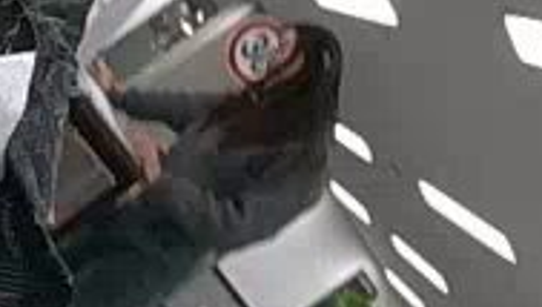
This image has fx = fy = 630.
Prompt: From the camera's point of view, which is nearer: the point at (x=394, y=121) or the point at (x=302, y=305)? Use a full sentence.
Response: In the comparison between the point at (x=394, y=121) and the point at (x=302, y=305), the closer to the camera is the point at (x=394, y=121).

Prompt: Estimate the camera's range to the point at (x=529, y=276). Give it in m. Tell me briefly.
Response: The point at (x=529, y=276) appears at a camera distance of 5.50m.

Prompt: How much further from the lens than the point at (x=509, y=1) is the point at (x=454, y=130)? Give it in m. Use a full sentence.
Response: Behind the point at (x=509, y=1), at a greater camera distance, sits the point at (x=454, y=130), by 1.67m.

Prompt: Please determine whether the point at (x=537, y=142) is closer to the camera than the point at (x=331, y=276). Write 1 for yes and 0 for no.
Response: 1

